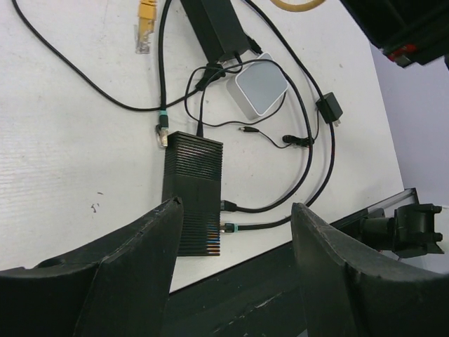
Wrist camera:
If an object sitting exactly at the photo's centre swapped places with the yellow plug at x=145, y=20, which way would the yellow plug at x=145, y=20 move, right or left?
Right.
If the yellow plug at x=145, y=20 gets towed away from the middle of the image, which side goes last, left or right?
Right.
